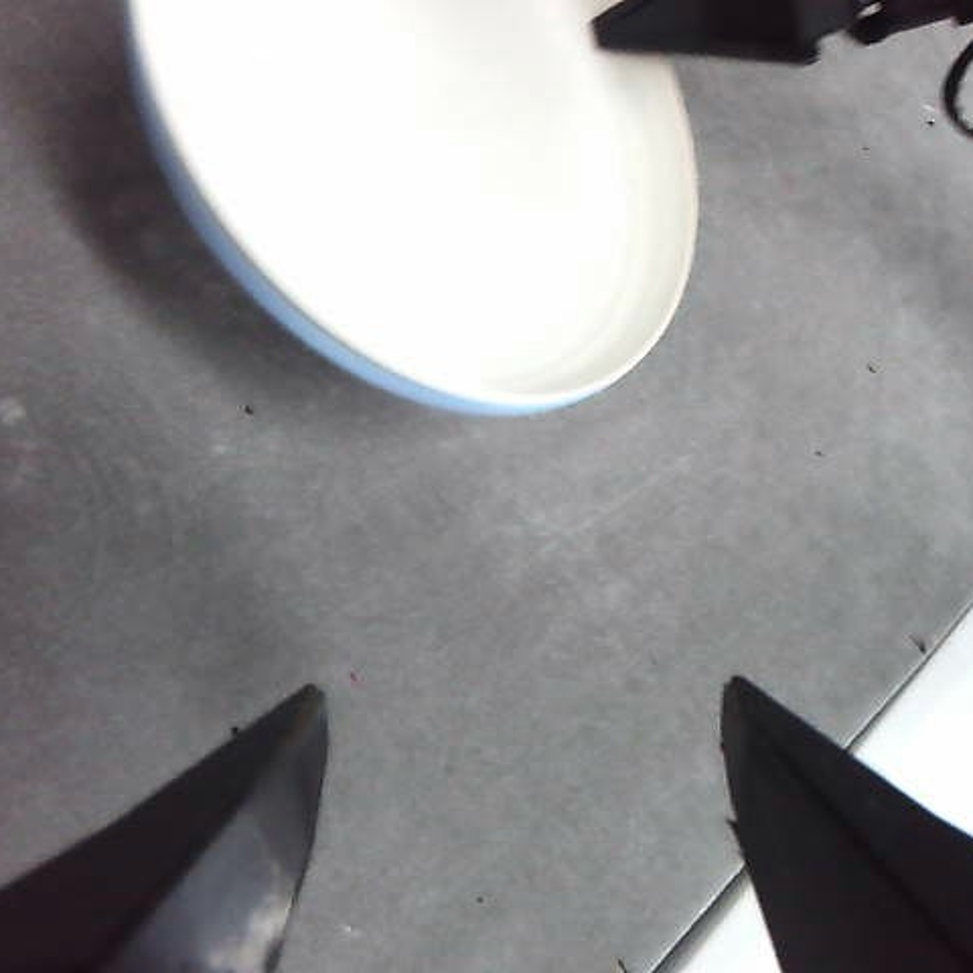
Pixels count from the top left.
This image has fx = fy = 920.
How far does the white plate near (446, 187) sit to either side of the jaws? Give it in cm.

Left 3.0 cm

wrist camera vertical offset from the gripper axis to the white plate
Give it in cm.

Up 5.6 cm

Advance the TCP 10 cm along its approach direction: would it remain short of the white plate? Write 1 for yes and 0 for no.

1

